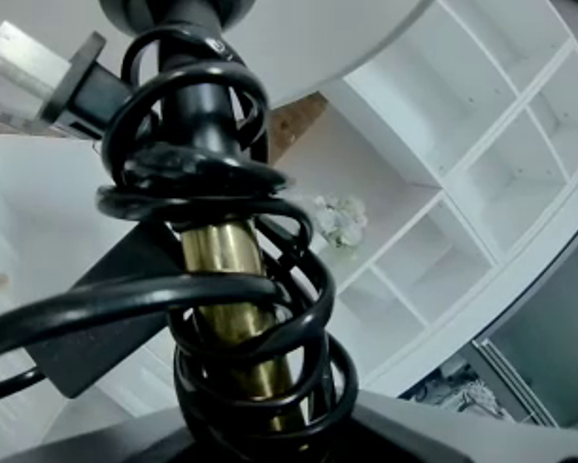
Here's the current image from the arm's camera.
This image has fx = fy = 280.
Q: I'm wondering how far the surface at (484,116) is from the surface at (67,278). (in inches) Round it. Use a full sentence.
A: The distance of the surface at (67,278) from the surface at (484,116) is about 39 inches.
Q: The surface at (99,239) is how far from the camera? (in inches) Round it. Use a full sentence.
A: Looking through the camera, the surface at (99,239) is about 16 inches away.
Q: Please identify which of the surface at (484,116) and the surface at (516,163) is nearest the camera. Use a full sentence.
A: Between the surface at (484,116) and the surface at (516,163), the one more in the foreground is the surface at (484,116).
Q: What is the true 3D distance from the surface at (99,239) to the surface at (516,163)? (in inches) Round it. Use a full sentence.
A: The vector from the surface at (99,239) to the surface at (516,163) has a length of 44 inches.
